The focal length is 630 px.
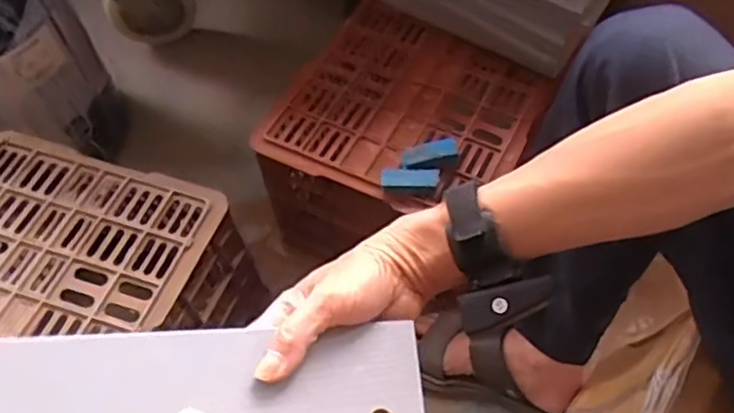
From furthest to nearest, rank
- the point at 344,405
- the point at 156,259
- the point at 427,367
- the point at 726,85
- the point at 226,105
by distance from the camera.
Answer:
the point at 226,105 > the point at 427,367 > the point at 156,259 > the point at 344,405 > the point at 726,85

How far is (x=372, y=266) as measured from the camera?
42.7cm

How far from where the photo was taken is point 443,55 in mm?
826

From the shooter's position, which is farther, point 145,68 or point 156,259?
point 145,68

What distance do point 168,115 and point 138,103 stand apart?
4.9 cm

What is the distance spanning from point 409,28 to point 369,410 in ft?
1.897

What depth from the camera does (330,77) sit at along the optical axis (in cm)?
82.6

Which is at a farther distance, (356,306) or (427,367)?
(427,367)

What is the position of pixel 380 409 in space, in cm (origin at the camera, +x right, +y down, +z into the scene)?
(0.9, 13.2, 40.4)

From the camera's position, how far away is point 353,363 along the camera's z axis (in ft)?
1.363

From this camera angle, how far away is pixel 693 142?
0.357m

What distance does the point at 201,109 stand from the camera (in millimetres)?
1120

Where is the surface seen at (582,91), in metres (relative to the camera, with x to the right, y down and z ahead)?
(0.176, -0.093, 0.505)

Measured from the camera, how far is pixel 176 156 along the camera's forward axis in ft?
3.503

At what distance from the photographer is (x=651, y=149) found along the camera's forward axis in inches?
14.50

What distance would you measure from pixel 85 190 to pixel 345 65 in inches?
13.26

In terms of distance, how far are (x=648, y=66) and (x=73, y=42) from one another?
2.470 feet

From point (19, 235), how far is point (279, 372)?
0.444m

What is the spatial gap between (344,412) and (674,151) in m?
0.259

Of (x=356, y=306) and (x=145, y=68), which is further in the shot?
(x=145, y=68)

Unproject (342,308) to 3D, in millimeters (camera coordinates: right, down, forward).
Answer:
(-15, 65, 403)

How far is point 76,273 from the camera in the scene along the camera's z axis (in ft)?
2.214

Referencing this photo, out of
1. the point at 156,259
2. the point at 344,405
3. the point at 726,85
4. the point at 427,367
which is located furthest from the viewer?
the point at 427,367
